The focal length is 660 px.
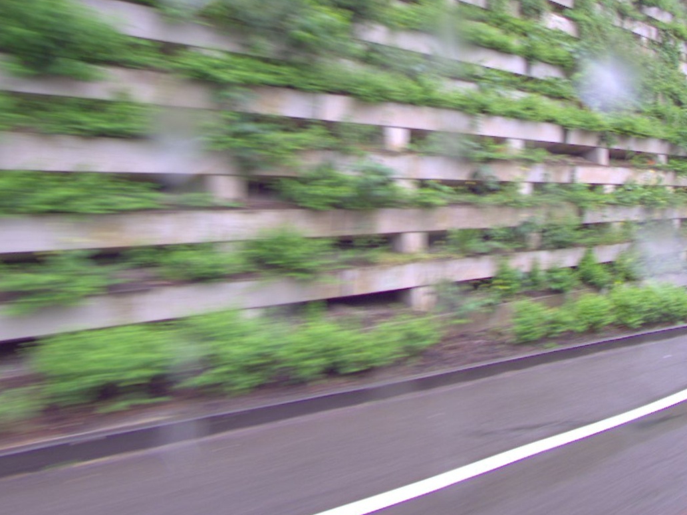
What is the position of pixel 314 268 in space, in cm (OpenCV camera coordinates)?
(-28, 10, 619)

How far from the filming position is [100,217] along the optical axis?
16.9 ft

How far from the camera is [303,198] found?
21.0 feet

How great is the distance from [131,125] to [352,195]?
2.40 metres

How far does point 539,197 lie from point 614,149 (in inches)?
133

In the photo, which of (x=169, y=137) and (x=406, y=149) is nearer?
(x=169, y=137)

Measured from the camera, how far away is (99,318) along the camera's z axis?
16.5 ft

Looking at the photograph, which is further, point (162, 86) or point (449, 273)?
point (449, 273)

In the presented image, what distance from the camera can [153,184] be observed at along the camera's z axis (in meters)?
5.90

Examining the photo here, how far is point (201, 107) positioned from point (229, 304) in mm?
1784

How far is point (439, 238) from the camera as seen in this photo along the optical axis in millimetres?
8322

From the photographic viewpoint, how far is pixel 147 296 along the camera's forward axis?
5258 millimetres

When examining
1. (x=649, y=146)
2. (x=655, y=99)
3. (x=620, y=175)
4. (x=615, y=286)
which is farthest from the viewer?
(x=655, y=99)

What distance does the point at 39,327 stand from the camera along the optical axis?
4.76 metres

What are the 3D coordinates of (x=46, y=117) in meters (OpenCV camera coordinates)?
(-2.31, -1.05, 5.10)

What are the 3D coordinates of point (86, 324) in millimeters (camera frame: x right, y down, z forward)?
(-1943, 486, 4993)

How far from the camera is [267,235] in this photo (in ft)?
20.0

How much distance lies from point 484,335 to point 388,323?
1.84m

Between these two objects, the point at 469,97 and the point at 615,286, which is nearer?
the point at 469,97

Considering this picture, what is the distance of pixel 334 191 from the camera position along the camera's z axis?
655cm

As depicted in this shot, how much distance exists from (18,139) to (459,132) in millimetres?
5228

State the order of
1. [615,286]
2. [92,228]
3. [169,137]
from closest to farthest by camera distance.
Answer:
1. [92,228]
2. [169,137]
3. [615,286]

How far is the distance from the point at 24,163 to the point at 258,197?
216cm
